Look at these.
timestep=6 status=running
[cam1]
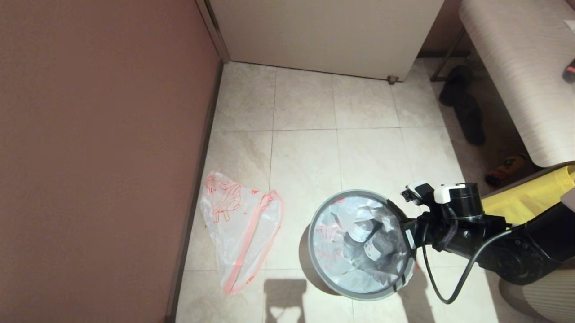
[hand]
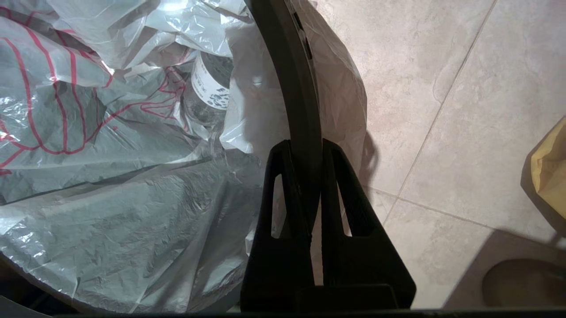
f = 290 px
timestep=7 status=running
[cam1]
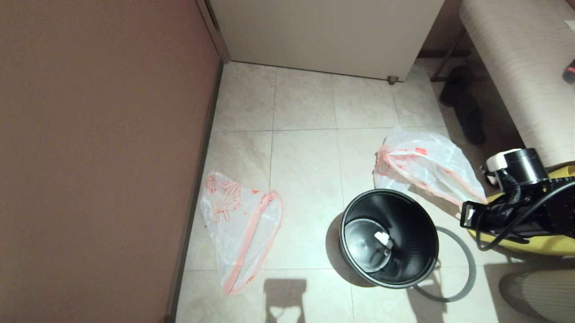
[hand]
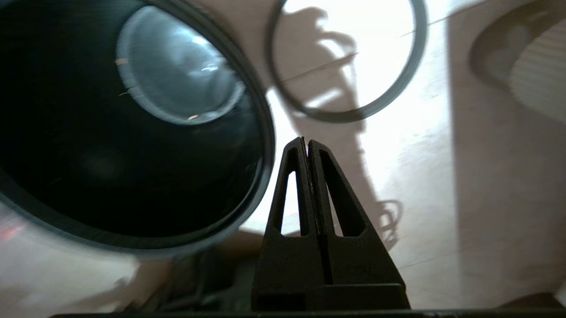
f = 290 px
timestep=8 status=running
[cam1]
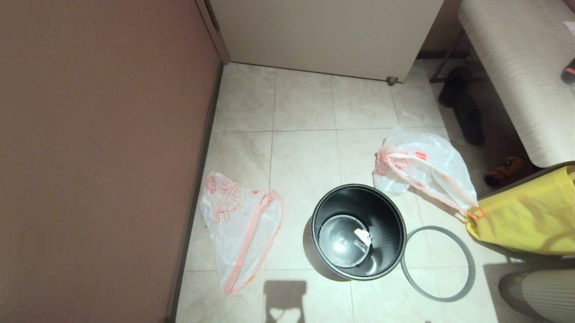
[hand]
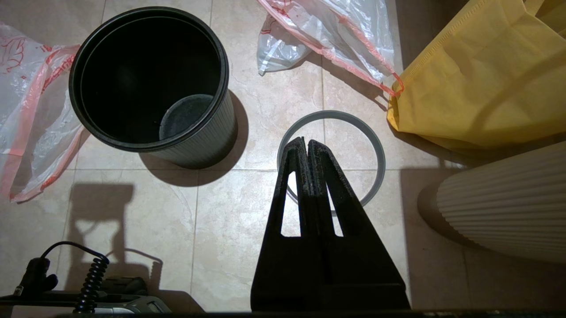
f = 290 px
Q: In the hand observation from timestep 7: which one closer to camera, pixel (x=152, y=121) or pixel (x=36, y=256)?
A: pixel (x=152, y=121)
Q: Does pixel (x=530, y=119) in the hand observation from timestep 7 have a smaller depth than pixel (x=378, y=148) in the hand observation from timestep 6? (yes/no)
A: No
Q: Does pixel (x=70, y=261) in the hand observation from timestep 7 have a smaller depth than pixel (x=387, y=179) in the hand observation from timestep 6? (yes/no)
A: No
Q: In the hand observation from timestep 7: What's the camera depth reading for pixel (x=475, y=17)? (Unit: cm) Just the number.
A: 45.5
